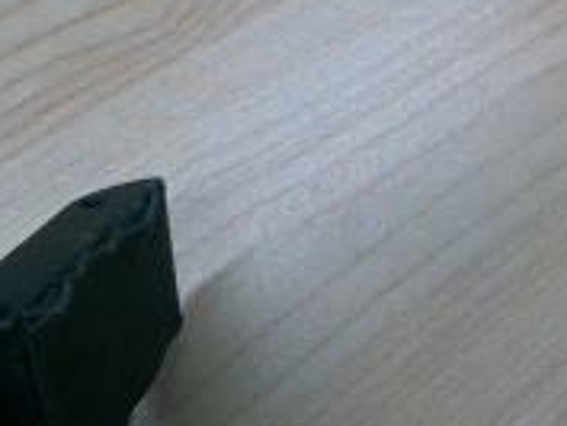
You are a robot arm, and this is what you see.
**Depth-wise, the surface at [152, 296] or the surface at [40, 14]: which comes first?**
The surface at [152, 296] is nearer the lens.

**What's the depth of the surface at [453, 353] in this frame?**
97 millimetres from the camera.

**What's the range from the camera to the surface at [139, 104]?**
124 millimetres from the camera.

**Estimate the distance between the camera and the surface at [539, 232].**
About 104 millimetres from the camera.

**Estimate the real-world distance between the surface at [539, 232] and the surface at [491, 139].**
roughly 18 millimetres

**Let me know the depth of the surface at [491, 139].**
Estimated at 112 millimetres.

